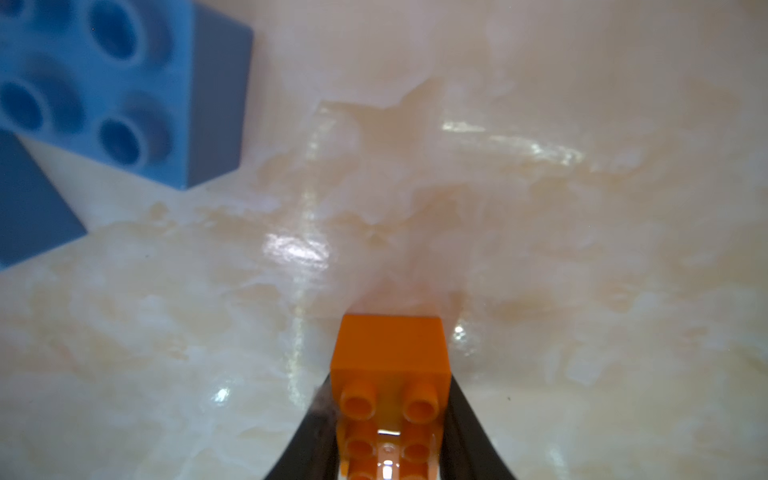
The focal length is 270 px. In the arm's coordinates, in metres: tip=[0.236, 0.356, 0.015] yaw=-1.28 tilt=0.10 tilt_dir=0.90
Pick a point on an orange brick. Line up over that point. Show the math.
Orange brick: pixel (390, 353)
Where the gripper would land: (384, 389)
Error right in the picture ≈ 0.002 m
Error up in the picture ≈ 0.028 m
Picture right, in the arm's axes = (cos(yaw), sin(yaw)) = (cos(-1.28), sin(-1.28)) = (0.287, -0.958)
Picture up, in the arm's axes = (-sin(yaw), cos(yaw)) = (0.958, 0.287)
Move = error right × picture right + error up × picture up = 0.002 × (0.287, -0.958) + 0.028 × (0.958, 0.287) = (0.027, 0.006) m
New position = tip + move = (0.236, 0.356) + (0.027, 0.006) = (0.263, 0.362) m
Distance to move = √(0.027² + 0.006²) = 0.028 m
Lined up already (within 0.02 m)? 0.028 ≥ 0.02, so no
